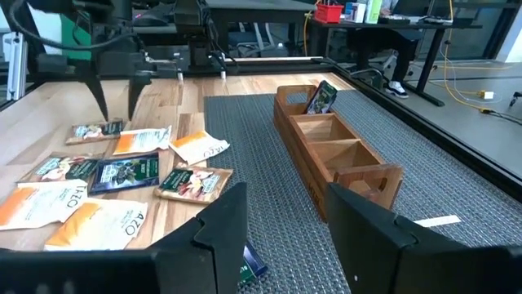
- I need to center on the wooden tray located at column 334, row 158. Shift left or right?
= right
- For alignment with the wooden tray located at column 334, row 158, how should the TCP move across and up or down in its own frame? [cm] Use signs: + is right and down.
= 7.8, 7.4
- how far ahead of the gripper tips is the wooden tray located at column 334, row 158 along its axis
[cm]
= 21.4
